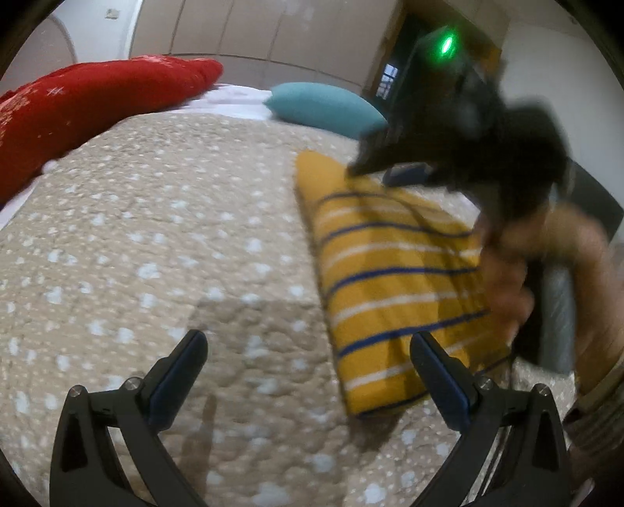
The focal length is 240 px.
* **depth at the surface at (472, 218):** 456 mm
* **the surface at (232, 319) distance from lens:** 153 mm
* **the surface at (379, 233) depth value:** 171 mm
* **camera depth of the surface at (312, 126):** 623 mm
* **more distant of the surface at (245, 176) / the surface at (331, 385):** the surface at (245, 176)
